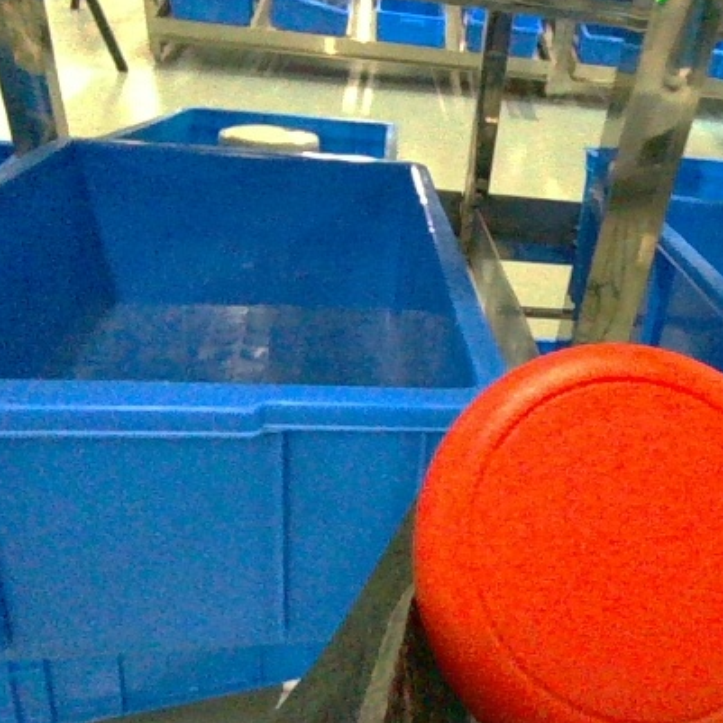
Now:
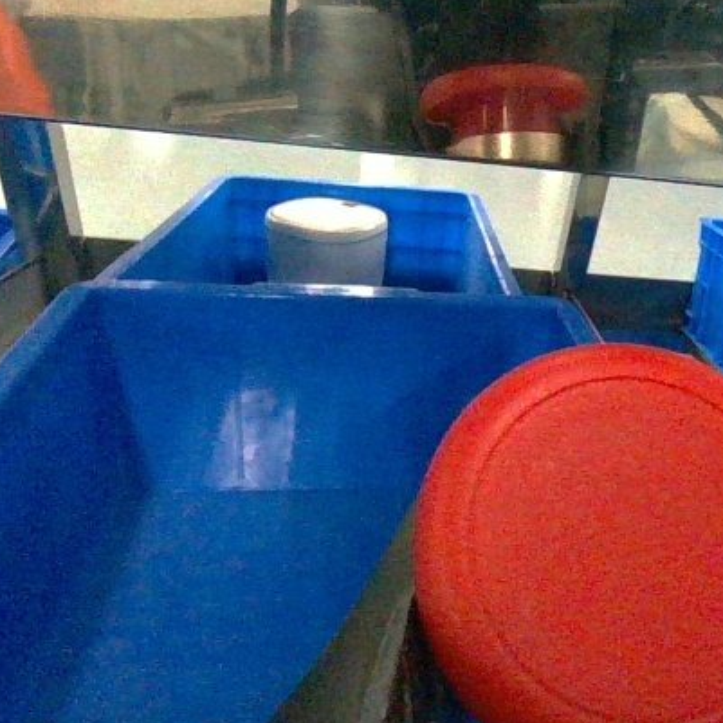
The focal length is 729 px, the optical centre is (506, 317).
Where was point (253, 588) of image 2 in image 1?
[183, 349]
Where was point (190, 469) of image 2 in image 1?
[143, 284]
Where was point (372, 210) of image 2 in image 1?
[307, 133]
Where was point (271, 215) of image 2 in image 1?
[223, 133]
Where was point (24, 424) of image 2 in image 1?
[23, 199]
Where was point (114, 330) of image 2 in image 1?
[87, 170]
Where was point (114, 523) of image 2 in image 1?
[85, 310]
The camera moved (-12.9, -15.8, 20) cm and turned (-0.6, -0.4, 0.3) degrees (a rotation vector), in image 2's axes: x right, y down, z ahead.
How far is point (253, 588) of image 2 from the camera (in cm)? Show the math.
Match in image 1: (183, 349)
Lens distortion: small
With the camera's turn undone = (183, 349) rotated by (0.6, 0.4, -0.3) degrees = (189, 343)
Disparity in y = 343 - 588 = -245 px
Pixels from centre = 343 - 317 = 26 px
Depth = (focal length * move down - pixels from centre * move ahead) / disparity = (729 * (-15.8) - 26 * 20) / (-245) = (-11518.2 - 520) / (-245) = -12038.2 / (-245) = 49.1 cm
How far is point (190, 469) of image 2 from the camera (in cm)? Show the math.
Match in image 1: (143, 284)
Lens distortion: small
With the camera's turn undone = (143, 284) rotated by (0.6, 0.4, -0.3) degrees = (149, 278)
Disparity in y = 278 - 469 = -191 px
Pixels from centre = 278 - 317 = -39 px
Depth = (focal length * move down - pixels from centre * move ahead) / disparity = (729 * (-15.8) - (-39) * 20) / (-191) = (-11518.2 - (-780)) / (-191) = -10738.2 / (-191) = 56.2 cm
